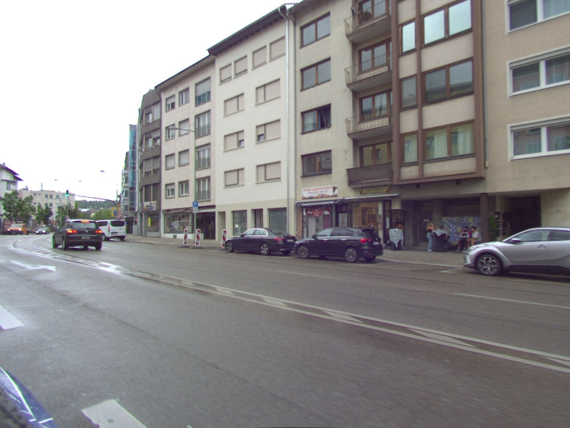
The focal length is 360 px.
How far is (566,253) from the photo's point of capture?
9.42m

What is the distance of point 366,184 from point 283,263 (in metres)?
7.75

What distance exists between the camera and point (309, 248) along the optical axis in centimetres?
1630

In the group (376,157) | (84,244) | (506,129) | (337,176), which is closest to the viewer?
(506,129)

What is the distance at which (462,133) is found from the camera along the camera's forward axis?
55.6 feet

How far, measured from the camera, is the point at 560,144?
14.5 meters

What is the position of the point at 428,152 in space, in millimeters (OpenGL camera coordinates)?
(7449, 3080, -18175)

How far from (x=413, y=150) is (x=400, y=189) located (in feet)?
7.02

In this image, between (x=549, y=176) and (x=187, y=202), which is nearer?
(x=549, y=176)

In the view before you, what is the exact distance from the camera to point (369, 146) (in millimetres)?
21037

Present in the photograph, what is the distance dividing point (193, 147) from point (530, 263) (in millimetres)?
29253

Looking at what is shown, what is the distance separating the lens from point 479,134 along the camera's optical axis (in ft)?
51.8

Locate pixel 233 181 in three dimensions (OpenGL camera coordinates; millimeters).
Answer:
(-4155, 2577, -29261)

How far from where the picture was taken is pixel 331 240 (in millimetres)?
15637

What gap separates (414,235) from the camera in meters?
20.4

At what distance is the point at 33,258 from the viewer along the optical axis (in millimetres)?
15705

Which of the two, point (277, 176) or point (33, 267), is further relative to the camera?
point (277, 176)

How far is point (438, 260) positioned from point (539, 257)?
225 inches

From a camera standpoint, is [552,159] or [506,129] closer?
[552,159]

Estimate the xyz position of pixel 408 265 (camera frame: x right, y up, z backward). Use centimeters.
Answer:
(518, -210, -1467)

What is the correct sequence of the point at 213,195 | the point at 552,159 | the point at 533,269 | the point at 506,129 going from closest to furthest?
the point at 533,269
the point at 552,159
the point at 506,129
the point at 213,195

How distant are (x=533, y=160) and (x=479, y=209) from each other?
4.12m

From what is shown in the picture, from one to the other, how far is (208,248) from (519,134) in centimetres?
1949
